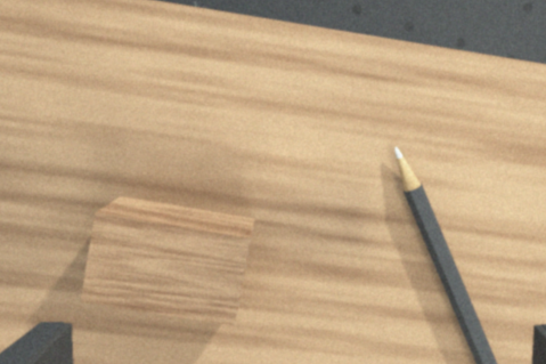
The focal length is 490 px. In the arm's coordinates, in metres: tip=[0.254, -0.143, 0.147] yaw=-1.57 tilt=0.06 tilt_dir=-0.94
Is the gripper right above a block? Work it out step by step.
Block: at (168, 260)
Going straight down, the gripper lands at: (296, 253)
Error right in the image ≈ -0.041 m
Error up in the image ≈ 0.006 m
Image right, in the arm's axes = (cos(yaw), sin(yaw)) = (cos(-1.57), sin(-1.57)) = (0.001, -1.000)
Image up, in the arm's axes = (-sin(yaw), cos(yaw)) = (1.000, 0.001)
Move = error right * image right + error up * image up = -0.041 * (0.001, -1.000) + 0.006 * (1.000, 0.001) = (0.006, 0.041) m
Goal = tip + move = (0.254, -0.143) + (0.006, 0.041) = (0.260, -0.102) m
Length of the move = sqrt(0.006^2 + 0.041^2) = 0.041 m
Lined up (within 0.02 m)? 0.041 >= 0.02, so no
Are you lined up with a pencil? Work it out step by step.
Pencil: at (450, 278)
Going straight down, the gripper lands at: (296, 253)
Error right in the image ≈ 0.057 m
Error up in the image ≈ -0.007 m
Image right, in the arm's axes = (cos(yaw), sin(yaw)) = (cos(-1.57), sin(-1.57)) = (0.001, -1.000)
Image up, in the arm's axes = (-sin(yaw), cos(yaw)) = (1.000, 0.001)
Move = error right * image right + error up * image up = 0.057 * (0.001, -1.000) + (-0.007) * (1.000, 0.001) = (-0.007, -0.057) m
Goal = tip + move = (0.254, -0.143) + (-0.007, -0.057) = (0.247, -0.200) m
Length of the move = sqrt((-0.007)^2 + (-0.057)^2) = 0.057 m
Lined up (within 0.02 m)? 0.057 >= 0.02, so no
